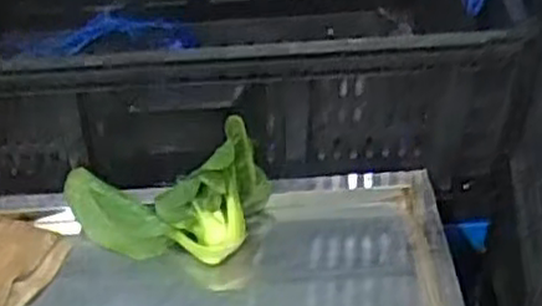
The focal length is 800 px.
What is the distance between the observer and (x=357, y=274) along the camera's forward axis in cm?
71.2

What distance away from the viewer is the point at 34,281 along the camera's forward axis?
689 millimetres

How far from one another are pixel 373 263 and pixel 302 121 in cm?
15.0

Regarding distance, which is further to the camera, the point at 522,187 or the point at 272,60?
the point at 522,187

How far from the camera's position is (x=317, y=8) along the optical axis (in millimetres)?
1109

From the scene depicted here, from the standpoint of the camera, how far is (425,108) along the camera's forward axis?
0.76 meters

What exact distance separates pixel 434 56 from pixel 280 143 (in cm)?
17.0

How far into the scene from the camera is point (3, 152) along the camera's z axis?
75.1cm

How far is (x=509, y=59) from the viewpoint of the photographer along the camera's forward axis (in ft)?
2.38

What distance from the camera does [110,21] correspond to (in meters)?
1.05

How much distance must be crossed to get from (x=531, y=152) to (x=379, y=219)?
0.15 metres

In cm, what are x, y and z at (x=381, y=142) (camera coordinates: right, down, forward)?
(10.5, -0.9, 80.2)

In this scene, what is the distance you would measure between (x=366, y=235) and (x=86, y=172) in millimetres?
265

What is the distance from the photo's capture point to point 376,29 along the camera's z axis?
46.08 inches

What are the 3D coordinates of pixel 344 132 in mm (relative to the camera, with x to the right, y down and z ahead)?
(72, -20, 815)

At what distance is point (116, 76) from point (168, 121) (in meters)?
0.07

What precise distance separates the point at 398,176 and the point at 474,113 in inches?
3.44

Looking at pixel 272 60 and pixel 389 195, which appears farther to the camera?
pixel 389 195

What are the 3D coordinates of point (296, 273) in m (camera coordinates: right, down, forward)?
(0.022, 0.106, 0.707)

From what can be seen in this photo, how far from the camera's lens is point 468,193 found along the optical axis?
81.5cm
